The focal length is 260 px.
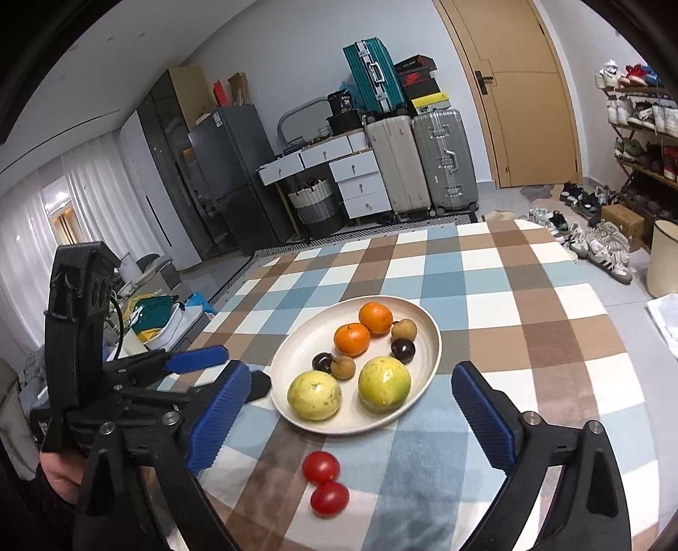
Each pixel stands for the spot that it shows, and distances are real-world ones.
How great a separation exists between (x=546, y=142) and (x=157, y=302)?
2774 mm

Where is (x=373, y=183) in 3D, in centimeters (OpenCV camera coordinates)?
(16.3, -79.3, 175.7)

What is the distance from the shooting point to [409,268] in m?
0.431

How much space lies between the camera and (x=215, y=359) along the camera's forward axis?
0.209 metres

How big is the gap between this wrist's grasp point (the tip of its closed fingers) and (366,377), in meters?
0.095

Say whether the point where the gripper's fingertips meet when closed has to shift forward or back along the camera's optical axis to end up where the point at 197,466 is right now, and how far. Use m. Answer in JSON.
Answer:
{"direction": "back", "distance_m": 0.072}

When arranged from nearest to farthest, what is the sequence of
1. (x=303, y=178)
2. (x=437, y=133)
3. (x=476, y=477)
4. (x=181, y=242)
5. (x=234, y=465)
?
(x=476, y=477) → (x=234, y=465) → (x=437, y=133) → (x=303, y=178) → (x=181, y=242)

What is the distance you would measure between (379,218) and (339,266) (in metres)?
1.545

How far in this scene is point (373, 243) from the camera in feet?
1.864

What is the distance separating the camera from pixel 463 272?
1.224 ft

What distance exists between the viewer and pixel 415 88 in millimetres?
1334

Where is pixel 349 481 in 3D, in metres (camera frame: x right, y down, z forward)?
(-0.002, 0.160, 0.180)

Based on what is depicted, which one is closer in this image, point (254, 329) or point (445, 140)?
point (254, 329)

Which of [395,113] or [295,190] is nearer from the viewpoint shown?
[395,113]

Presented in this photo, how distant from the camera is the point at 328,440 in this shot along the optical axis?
0.730 feet

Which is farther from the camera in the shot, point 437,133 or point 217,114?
point 217,114

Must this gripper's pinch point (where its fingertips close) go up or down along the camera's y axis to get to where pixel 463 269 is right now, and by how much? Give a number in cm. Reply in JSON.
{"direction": "up", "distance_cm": 7.5}

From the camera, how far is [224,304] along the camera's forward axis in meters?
1.805

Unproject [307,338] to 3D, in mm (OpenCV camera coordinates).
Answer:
(-59, 60, 344)

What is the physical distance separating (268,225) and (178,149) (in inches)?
57.40

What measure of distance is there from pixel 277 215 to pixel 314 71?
4.630ft

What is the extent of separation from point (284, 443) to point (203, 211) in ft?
9.659

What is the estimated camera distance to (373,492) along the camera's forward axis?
16.7cm

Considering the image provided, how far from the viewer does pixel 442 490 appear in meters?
0.150

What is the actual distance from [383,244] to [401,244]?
4.3 cm

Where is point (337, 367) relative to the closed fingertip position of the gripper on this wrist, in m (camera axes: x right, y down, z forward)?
(-0.016, 0.041, 0.137)

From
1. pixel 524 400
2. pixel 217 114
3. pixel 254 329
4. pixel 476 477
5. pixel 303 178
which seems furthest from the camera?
pixel 303 178
